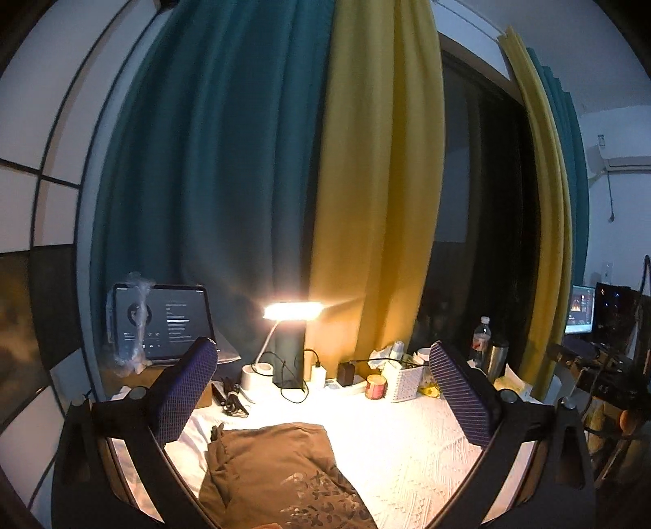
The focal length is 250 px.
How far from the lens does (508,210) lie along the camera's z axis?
3.149ft

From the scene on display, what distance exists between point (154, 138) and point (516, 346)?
1549 mm

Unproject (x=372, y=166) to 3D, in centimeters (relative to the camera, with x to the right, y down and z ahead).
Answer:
(11.0, -23.5, 53.5)

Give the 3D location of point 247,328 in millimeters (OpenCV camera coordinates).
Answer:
(-199, 153, 609)

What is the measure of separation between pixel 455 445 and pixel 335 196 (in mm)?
661

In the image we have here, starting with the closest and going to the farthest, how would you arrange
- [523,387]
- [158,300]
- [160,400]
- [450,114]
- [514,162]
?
[160,400], [158,300], [523,387], [450,114], [514,162]

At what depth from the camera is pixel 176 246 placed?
0.536 metres

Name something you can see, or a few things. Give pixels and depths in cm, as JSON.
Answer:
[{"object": "tabletop", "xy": [410, 448], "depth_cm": 42.5}]

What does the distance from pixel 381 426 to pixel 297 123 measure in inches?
29.23

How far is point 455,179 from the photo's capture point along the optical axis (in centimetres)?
85.9

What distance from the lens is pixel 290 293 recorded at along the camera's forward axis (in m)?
0.602

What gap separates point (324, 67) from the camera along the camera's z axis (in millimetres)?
526

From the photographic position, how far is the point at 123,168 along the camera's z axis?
45.2 centimetres

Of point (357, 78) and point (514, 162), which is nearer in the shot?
point (357, 78)

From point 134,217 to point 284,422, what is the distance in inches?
25.06

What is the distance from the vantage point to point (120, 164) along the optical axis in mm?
440

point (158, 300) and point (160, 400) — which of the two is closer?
point (160, 400)

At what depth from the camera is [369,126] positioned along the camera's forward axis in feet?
1.687
